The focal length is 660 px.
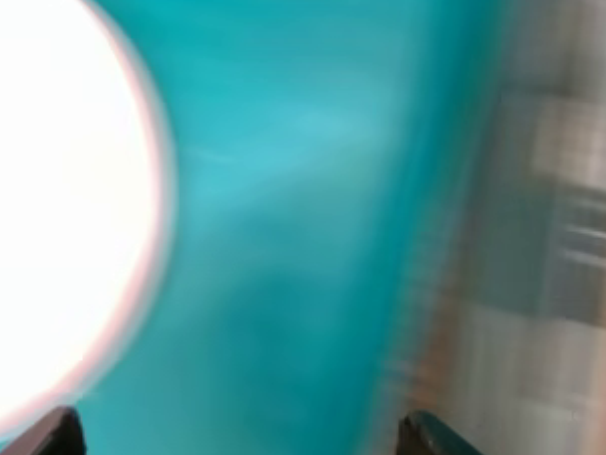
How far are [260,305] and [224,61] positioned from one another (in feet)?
0.301

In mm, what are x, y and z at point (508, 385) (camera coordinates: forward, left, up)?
(236, -70, -55)

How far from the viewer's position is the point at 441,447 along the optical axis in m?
0.082

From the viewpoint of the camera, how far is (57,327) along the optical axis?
0.231 meters

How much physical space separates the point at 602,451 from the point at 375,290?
0.306 feet

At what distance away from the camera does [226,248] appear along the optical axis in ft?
0.790

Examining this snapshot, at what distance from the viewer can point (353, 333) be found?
24.1cm

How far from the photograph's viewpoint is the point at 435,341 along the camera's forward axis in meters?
0.239

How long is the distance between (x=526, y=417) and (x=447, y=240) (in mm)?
66

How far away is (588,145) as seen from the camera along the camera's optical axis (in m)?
0.230

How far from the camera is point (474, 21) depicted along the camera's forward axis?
9.39 inches

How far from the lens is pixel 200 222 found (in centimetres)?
24.1

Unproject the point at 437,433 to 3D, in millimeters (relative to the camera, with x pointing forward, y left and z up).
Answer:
(86, -17, -26)

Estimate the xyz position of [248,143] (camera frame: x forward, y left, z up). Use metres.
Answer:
(0.241, 0.021, 0.031)

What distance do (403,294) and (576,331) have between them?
59 mm

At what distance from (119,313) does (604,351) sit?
171mm

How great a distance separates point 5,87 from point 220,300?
11.2 cm

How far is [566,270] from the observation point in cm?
23.4
